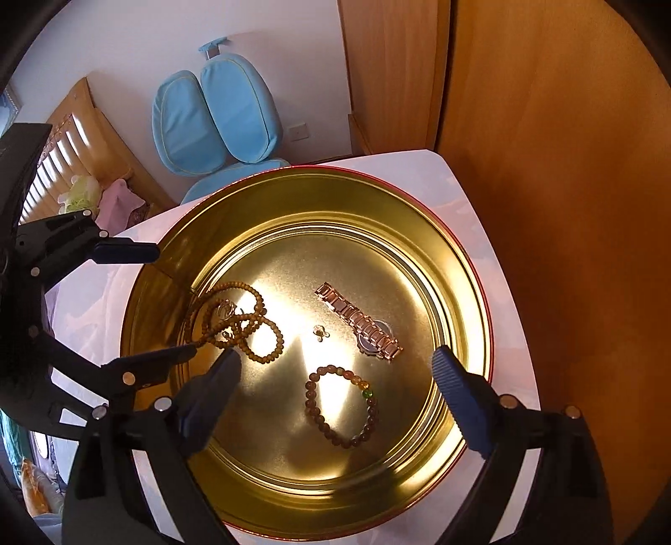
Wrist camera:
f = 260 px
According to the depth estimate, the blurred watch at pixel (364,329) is 21 centimetres from the camera.
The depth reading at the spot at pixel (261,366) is 21 centimetres.
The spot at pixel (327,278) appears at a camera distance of 24 centimetres.
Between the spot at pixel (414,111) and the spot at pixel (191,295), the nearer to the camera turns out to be the spot at pixel (191,295).
